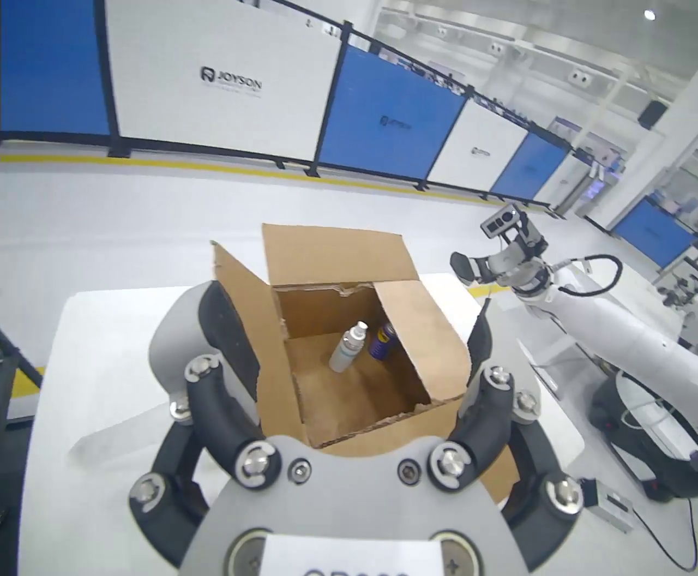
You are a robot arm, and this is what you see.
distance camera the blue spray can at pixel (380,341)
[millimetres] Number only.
516
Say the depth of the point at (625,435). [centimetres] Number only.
129.2
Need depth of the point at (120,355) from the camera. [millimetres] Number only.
411
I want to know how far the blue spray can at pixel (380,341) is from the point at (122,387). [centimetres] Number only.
43.7
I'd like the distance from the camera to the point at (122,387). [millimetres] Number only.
383
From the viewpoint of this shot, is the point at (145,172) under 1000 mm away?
No.
